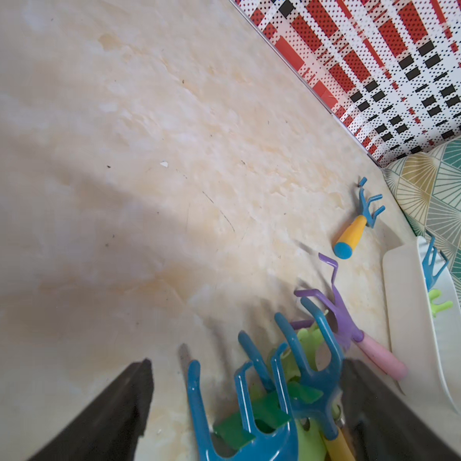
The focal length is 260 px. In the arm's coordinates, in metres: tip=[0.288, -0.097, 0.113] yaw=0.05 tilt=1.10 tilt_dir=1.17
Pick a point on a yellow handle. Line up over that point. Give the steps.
Yellow handle: at (337, 447)
Spot straight below the gripper: (138, 371)
Error right in the image ≈ 0.172 m
Error up in the image ≈ -0.057 m
Image right, in the arm's axes = (cos(yaw), sin(yaw)) = (cos(0.05), sin(0.05)) = (0.999, 0.050)
Image up, in the arm's axes = (-sin(yaw), cos(yaw)) = (-0.050, 0.999)
Move = error right × image right + error up × image up = 0.172 × (0.999, 0.050) + (-0.057) × (-0.050, 0.999) = (0.175, -0.048) m
Goal = tip + move = (0.288, -0.097) + (0.175, -0.048) = (0.463, -0.145) m
Length of the move = √(0.175² + (-0.048)²) = 0.181 m
Already lined up (within 0.02 m)? 0.181 ≥ 0.02, so no
